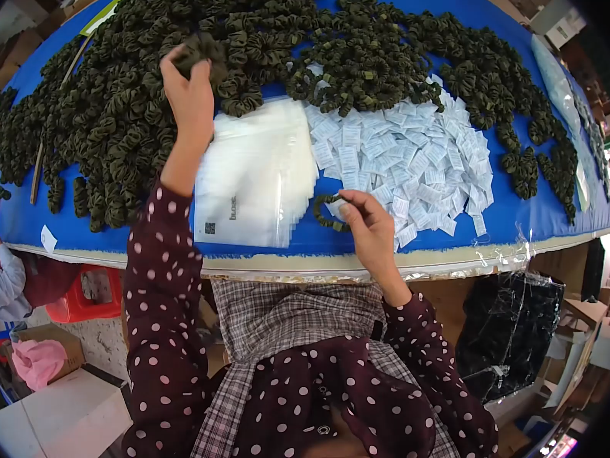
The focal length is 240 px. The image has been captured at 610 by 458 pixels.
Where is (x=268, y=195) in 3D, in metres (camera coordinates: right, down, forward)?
(-0.065, -0.060, 0.417)

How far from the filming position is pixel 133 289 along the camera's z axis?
0.24m

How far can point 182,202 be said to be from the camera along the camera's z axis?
267 mm

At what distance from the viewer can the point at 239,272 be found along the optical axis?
420 mm

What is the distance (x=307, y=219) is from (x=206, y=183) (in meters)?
0.20

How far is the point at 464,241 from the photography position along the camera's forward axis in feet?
1.42

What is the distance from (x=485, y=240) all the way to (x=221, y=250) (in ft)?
1.91

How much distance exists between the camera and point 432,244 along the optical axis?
43.0 centimetres

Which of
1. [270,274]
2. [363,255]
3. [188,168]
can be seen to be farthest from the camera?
[270,274]

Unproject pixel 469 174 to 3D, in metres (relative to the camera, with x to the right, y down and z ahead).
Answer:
(0.355, -0.112, 0.403)

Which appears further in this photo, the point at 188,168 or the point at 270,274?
the point at 270,274

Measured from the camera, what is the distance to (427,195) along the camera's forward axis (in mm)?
398

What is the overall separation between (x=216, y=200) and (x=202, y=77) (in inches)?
9.31

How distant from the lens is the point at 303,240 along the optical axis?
0.42m

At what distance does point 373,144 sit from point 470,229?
0.29m

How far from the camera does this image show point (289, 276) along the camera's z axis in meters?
0.42

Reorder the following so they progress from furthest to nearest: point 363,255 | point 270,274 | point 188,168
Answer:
1. point 270,274
2. point 363,255
3. point 188,168

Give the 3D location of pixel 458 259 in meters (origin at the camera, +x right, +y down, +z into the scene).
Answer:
(0.328, 0.066, 0.423)

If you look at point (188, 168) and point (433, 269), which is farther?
point (433, 269)

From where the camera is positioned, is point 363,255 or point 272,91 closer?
point 363,255

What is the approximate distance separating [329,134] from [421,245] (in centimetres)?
28.1

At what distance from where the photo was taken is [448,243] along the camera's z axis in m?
0.43

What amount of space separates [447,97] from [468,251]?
35.3 centimetres
